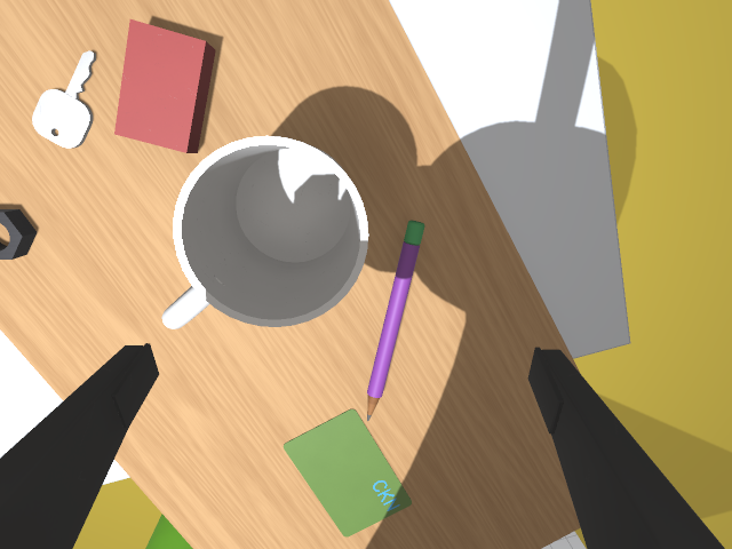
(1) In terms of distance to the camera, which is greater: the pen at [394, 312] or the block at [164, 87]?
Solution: the pen
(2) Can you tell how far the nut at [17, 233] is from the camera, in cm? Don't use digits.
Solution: twenty-five centimetres
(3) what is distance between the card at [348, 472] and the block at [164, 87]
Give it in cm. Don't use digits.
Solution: twenty-six centimetres
